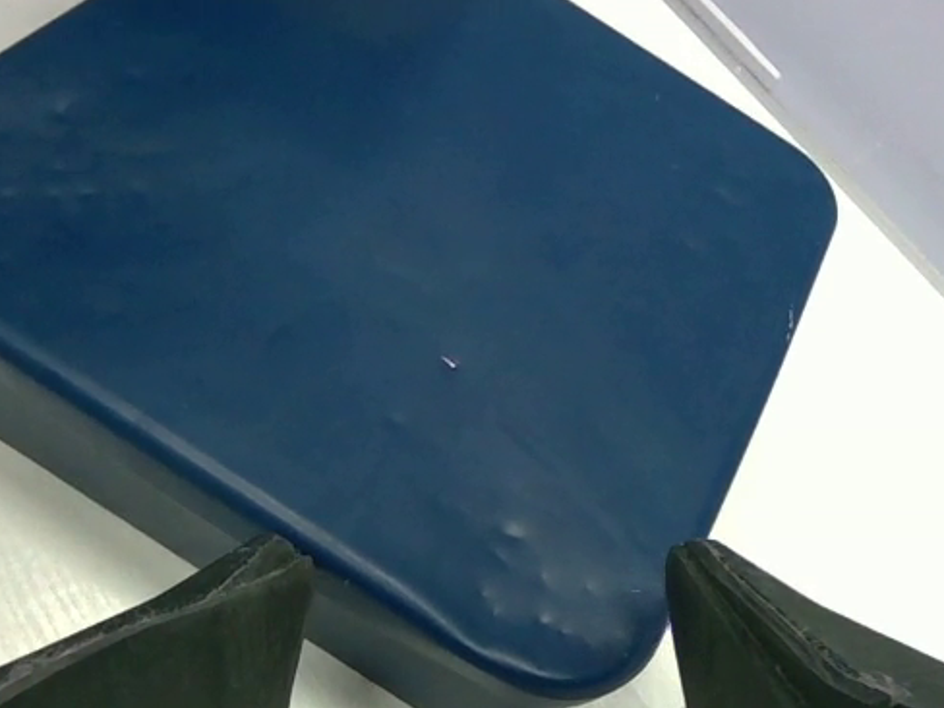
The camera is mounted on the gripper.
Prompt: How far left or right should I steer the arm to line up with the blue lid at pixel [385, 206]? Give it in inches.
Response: Looks like 0.9 inches to the left.

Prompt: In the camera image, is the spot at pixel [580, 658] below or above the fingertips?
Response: The spot at pixel [580, 658] appears below the fingertips in the camera image.

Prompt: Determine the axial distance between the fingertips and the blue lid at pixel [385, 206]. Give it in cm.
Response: Estimated 8.1 centimetres.

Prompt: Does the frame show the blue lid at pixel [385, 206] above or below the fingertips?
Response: The blue lid at pixel [385, 206] appears above the fingertips in the frame.

